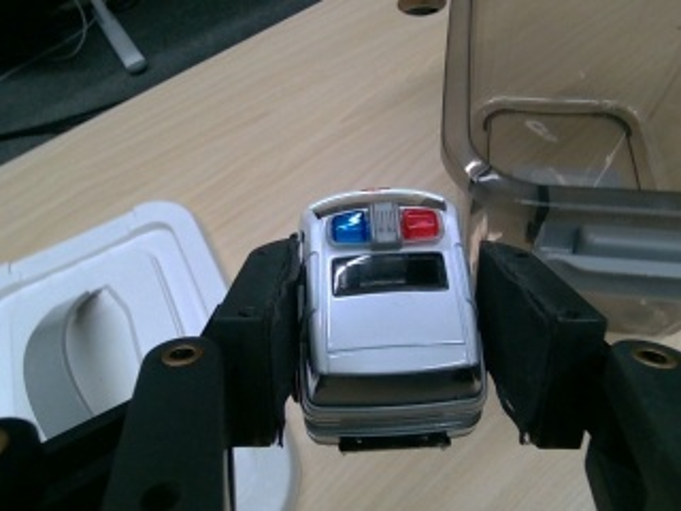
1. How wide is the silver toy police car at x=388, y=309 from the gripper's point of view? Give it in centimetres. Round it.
Just about 3 centimetres.
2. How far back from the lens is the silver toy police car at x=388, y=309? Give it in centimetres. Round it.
Its depth is about 9 centimetres.
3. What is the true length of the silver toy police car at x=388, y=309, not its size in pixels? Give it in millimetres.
53 millimetres.
